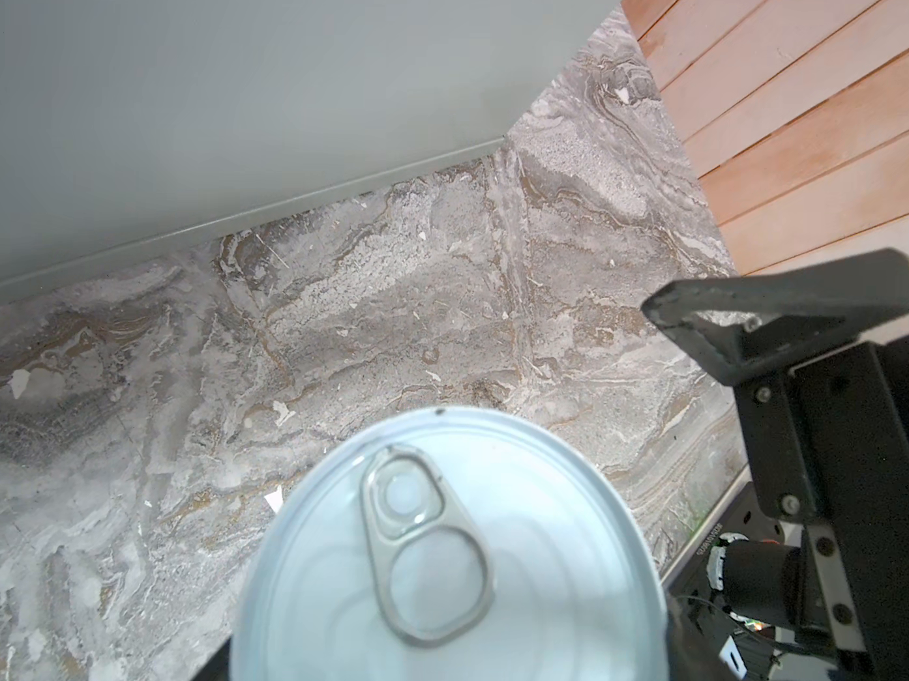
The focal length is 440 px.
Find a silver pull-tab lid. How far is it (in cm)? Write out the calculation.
Position in the image: (411, 506)
Endpoints: (369, 553), (480, 533)
Size in the image = √((480 − 369)² + (553 − 533)²) = 113 px
Actual size ≈ 2.0 cm
Depth = focal length × actual size / size in the image = 440 × 2.0 / 113 = 7.8 cm
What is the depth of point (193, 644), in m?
0.223
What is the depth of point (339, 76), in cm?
18.6
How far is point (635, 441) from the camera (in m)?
0.395
